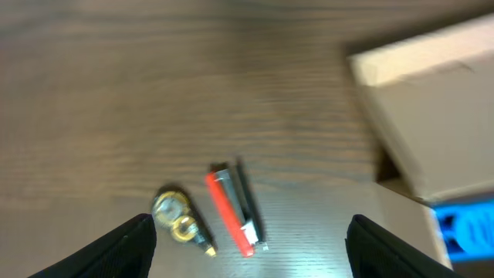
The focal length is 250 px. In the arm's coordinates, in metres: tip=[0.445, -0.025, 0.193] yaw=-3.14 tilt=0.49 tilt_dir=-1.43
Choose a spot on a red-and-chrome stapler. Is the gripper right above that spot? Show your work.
Red-and-chrome stapler: pixel (227, 181)
Going straight down, the gripper lands at: (260, 172)
Error right in the picture ≈ -0.038 m
Error up in the picture ≈ -0.010 m
Picture right, in the arm's axes = (cos(yaw), sin(yaw)) = (cos(-3.14), sin(-3.14)) = (-1.000, -0.002)
Picture up, in the arm's axes = (-sin(yaw), cos(yaw)) = (0.002, -1.000)
Move = error right × picture right + error up × picture up = -0.038 × (-1.000, -0.002) + (-0.010) × (0.002, -1.000) = (0.038, 0.010) m
Goal = tip + move = (0.445, -0.025) + (0.038, 0.010) = (0.483, -0.015) m
Length of the move = √(0.038² + 0.010²) = 0.039 m
Lined up (within 0.02 m)? 0.039 ≥ 0.02, so no
